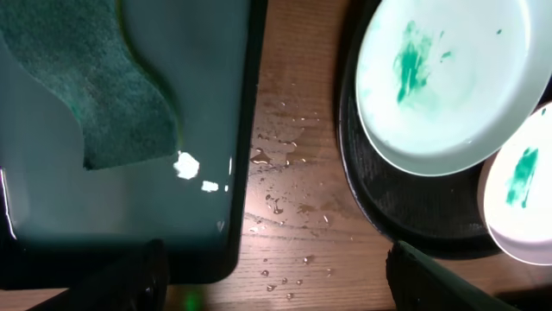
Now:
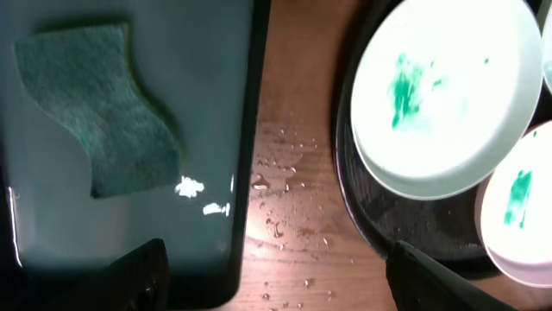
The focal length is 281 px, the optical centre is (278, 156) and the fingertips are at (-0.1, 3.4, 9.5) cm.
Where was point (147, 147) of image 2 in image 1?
[141, 116]
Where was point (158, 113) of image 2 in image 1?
[152, 80]
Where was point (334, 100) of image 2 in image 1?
[338, 72]
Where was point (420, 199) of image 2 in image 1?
[424, 175]
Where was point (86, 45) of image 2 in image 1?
[73, 2]
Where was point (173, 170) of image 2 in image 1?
[170, 141]
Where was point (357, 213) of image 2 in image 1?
[359, 190]
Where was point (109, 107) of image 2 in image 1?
[100, 72]
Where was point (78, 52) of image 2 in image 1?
[65, 10]
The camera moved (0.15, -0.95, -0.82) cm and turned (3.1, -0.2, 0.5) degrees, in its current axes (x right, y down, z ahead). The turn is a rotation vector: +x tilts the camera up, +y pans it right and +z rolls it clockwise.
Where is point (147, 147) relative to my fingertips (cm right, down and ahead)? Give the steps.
Match in image 1: (141, 116)
Lens distortion: small
Without the rotation = (141, 116) rotated by (-3.1, 0.2, -0.5) degrees = (143, 133)
Parallax in y = 133 - 147 = -14 px
Pixels from centre = 133 - 156 = -23 px
Depth = (focal length · move down - pixels from centre · move ahead) / parallax = (281 · (-0.95) - (-23) · (-0.82)) / (-14) = (-266.95 - 18.86) / (-14) = -285.81 / (-14) = 20.4 cm
Right of the camera = (x - centre x) · depth / focal length = (147 - 278) · 20.4 / 281 = -9.5 cm
Down from the camera = (y - centre y) · depth / focal length = (147 - 156) · 20.4 / 281 = -0.7 cm
From the fingertips = (right, down, depth) - fingertips = (-9.5, -0.7, 20.4) - (-0.1, 3.4, 9.5) = (-9.4, -4.1, 10.9) cm
If I closed now, would that point be between the fingertips? no
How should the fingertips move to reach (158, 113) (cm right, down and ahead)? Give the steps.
Match in image 1: (152, 80)
Lens distortion: small
Without the rotation = (152, 80) rotated by (-3.1, 0.2, -0.5) degrees = (154, 97)
Parallax in y = 97 - 113 = -16 px
Pixels from centre = 97 - 156 = -59 px
Depth = (focal length · move down - pixels from centre · move ahead) / parallax = (281 · (-0.95) - (-59) · (-0.82)) / (-16) = (-266.95 - 48.38) / (-16) = -315.33 / (-16) = 19.7 cm
Right of the camera = (x - centre x) · depth / focal length = (158 - 278) · 19.7 / 281 = -8.4 cm
Down from the camera = (y - centre y) · depth / focal length = (113 - 156) · 19.7 / 281 = -3.0 cm
From the fingertips = (right, down, depth) - fingertips = (-8.4, -3.0, 19.7) - (-0.1, 3.4, 9.5) = (-8.3, -6.4, 10.2) cm
If I closed now, would that point be between the fingertips? no
